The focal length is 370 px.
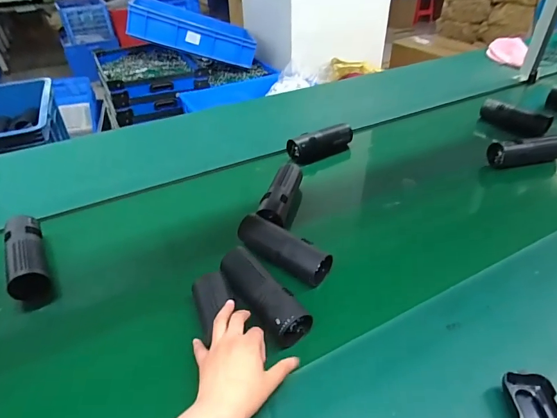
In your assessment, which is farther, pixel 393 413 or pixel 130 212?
pixel 130 212

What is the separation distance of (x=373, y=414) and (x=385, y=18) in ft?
7.27

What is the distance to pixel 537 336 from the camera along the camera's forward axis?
0.53m

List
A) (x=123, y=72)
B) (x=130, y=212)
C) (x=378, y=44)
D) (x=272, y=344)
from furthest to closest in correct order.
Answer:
(x=378, y=44)
(x=123, y=72)
(x=130, y=212)
(x=272, y=344)

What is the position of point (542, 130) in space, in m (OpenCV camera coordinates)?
(0.705, -0.210, 0.980)

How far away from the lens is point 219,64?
7.224ft

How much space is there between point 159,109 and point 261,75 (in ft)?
2.08

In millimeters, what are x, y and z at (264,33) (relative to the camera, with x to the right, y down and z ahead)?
(-85, -1087, 2264)

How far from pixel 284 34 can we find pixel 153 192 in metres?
1.54

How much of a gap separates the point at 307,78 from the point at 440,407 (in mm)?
1738

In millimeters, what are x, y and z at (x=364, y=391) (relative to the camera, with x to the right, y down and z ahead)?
(103, 218, 438)

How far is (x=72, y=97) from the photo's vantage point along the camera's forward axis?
2.30 metres

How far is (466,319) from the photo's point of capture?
534 millimetres

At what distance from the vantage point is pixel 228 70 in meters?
2.17

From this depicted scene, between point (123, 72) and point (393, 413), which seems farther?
point (123, 72)

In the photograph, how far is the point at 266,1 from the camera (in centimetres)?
214.1

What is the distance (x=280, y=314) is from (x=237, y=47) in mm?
1858

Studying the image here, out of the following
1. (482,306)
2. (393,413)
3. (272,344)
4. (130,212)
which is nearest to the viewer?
(393,413)

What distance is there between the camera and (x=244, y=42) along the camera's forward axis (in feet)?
6.63

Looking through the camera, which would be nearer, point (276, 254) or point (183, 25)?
point (276, 254)

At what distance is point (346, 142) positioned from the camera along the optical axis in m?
0.94

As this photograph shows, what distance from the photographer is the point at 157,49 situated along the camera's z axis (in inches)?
87.89

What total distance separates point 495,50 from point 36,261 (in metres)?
1.84
